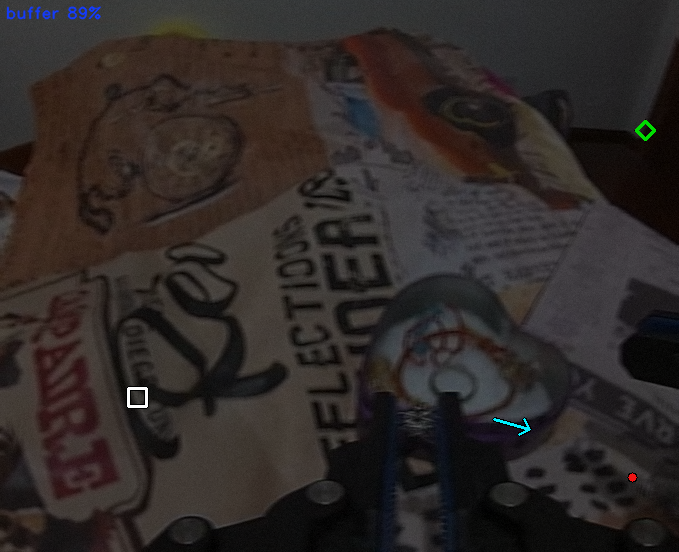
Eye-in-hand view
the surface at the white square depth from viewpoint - 222 millimeters
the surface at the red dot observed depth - 165 millimeters
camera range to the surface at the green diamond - 1726 millimeters
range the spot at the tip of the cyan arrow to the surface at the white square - 199 millimeters
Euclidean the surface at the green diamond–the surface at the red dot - 2206 millimeters
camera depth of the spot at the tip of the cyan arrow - 169 millimeters
